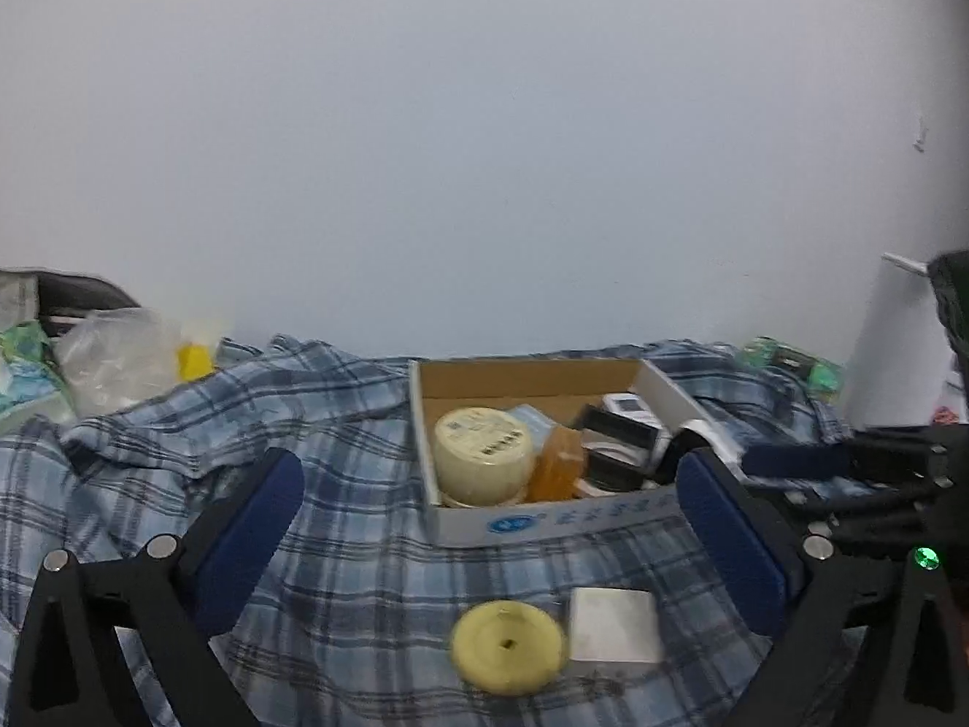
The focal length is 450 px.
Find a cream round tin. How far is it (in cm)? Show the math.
Pixel: (486, 451)
Edges: (432, 456), (536, 456)
Size in the image = 536 - 432 = 104 px
Actual size ≈ 6.7 cm
Depth = focal length × actual size / size in the image = 450 × 6.7 / 104 = 29.0 cm
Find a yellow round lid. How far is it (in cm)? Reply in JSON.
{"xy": [508, 637], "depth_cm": 18.7}
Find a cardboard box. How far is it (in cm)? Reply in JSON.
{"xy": [528, 378], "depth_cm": 42.6}
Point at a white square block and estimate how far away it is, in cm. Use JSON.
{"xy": [615, 625], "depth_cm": 18.3}
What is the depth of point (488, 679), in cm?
16.1
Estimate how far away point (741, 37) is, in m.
0.450
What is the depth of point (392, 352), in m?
0.484
